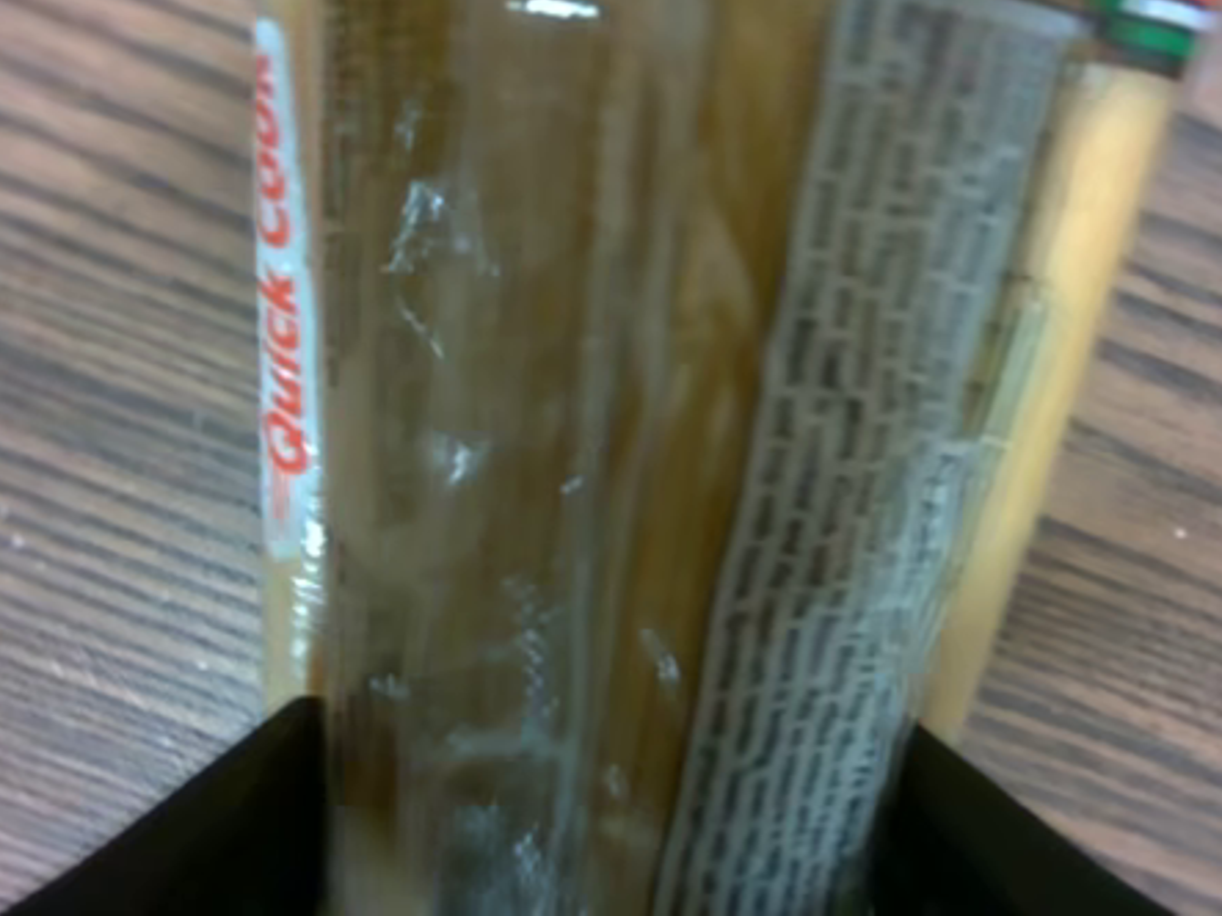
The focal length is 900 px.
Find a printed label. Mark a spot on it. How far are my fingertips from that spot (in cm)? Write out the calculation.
Where the fingertips would meet: at (599, 744), depth ≈ 9.5 cm
Printed label: at (274, 172), depth ≈ 9.0 cm
Forward = object depth − fingertip depth = 9.0 − 9.5 = -0.5 cm
Right of the fingertips ≈ -3.3 cm
Down from the fingertips ≈ -5.9 cm
Straight-line distance = √(forward² + right² + down²) = √((-0.5)² + (-3.3)² + (-5.9)²) = 6.8 cm
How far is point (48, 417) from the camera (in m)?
0.103
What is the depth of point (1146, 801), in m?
0.107
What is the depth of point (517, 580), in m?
0.073
